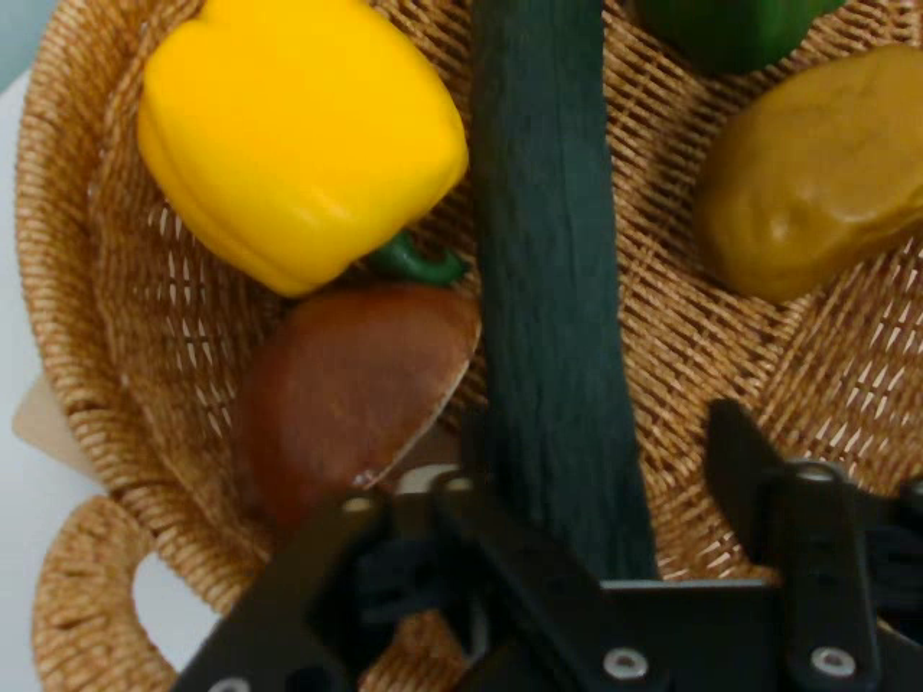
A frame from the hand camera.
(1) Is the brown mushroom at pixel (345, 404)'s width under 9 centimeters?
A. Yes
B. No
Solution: A. Yes
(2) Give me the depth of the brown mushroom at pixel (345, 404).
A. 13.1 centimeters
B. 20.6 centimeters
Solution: B. 20.6 centimeters
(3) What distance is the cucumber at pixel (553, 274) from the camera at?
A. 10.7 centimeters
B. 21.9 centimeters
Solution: B. 21.9 centimeters
